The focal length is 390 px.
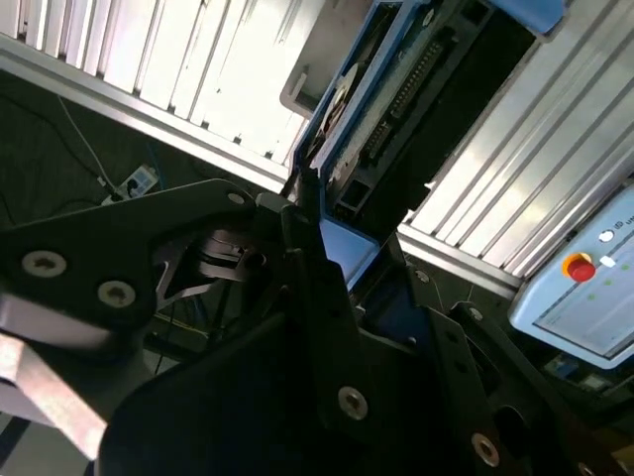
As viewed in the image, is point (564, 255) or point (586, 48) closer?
point (586, 48)

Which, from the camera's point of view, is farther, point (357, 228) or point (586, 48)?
point (586, 48)

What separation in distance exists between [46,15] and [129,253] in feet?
1.50

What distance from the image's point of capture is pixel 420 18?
0.11 meters

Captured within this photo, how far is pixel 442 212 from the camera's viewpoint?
50.6 centimetres

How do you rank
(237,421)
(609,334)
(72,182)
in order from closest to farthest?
(237,421)
(609,334)
(72,182)

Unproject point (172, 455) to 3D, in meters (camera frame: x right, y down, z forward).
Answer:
(-0.019, 0.030, 0.053)

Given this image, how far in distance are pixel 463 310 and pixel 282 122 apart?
0.37 meters

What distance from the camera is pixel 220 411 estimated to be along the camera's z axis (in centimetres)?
6.1

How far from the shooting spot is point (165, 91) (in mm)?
429

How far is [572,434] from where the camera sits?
86 millimetres

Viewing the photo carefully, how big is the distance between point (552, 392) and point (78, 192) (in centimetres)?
159.9

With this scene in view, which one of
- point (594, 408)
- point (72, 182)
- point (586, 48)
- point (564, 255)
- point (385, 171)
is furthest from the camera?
point (594, 408)

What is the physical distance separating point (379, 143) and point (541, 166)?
0.45m

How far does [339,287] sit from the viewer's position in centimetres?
9.0

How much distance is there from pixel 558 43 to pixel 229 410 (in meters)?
0.49

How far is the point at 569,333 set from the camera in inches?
22.45

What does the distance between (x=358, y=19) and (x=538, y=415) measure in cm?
38.9

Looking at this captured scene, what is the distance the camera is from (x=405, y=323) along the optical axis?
0.356 feet

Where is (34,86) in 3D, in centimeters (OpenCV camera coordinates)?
(-88.3, -47.0, 122.2)

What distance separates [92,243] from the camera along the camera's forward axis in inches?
2.82

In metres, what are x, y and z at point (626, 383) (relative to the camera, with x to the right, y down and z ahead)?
(1.455, 0.687, 1.816)

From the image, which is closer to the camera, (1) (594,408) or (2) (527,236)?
(2) (527,236)
